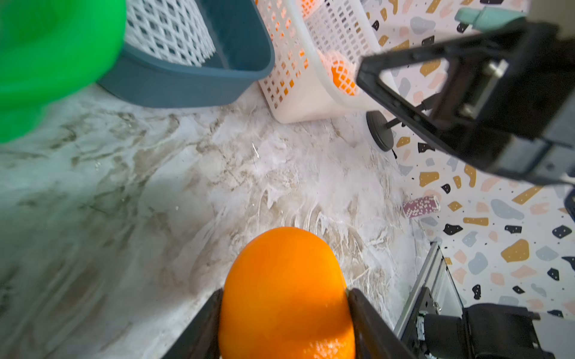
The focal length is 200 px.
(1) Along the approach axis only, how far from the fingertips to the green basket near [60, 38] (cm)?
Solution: 2 cm
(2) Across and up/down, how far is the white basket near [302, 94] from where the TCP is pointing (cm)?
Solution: Right 2 cm and up 7 cm
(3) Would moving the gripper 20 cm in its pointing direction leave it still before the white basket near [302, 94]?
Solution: No
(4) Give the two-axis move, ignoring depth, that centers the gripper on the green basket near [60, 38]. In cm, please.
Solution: Left 8 cm and up 10 cm
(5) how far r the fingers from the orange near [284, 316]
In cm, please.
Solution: 2 cm
